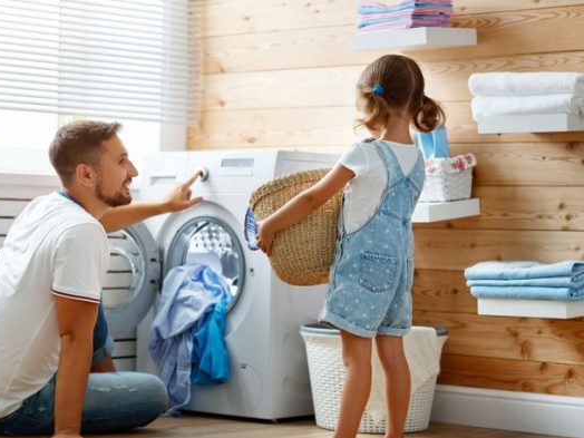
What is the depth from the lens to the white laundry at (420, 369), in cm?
349.6
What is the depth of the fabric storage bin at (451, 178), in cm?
357.4
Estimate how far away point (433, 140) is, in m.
3.615
